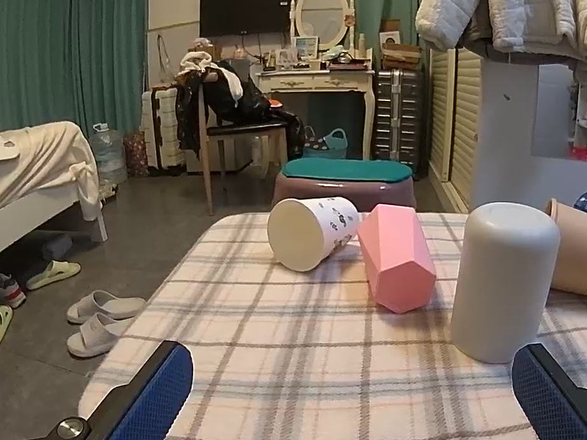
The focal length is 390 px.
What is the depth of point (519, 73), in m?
1.15
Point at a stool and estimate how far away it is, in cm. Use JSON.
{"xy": [344, 181], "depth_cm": 85.6}
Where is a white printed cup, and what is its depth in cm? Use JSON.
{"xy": [310, 232], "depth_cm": 36.6}
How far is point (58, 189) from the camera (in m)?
1.26
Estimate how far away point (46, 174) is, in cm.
117.4
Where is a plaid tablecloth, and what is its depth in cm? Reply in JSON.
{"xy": [340, 384], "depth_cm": 24.5}
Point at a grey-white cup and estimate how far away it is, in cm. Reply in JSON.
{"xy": [502, 282], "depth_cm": 23.9}
